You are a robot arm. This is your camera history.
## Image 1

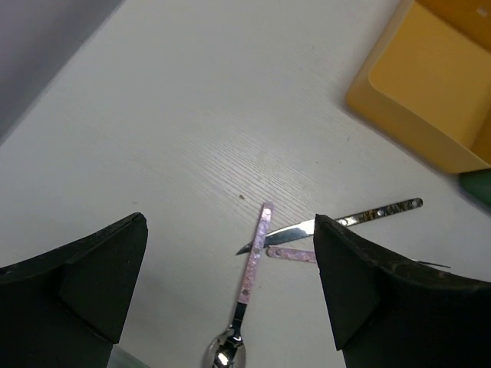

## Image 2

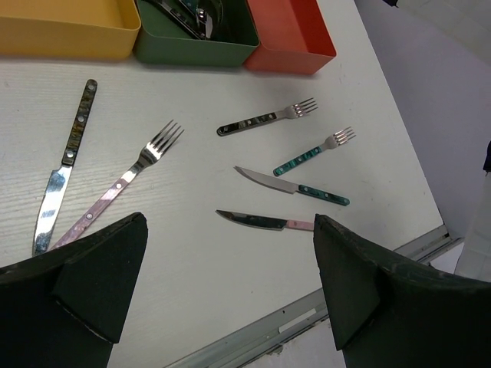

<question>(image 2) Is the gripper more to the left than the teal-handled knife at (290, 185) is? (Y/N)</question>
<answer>Y</answer>
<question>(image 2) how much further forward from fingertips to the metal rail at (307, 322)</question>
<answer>Roughly 43 mm.</answer>
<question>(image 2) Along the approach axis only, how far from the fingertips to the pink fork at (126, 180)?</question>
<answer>Looks like 152 mm.</answer>
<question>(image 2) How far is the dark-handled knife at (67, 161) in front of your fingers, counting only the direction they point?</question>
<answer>Something like 148 mm.</answer>
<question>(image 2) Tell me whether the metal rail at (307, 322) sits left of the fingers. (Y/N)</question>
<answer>N</answer>
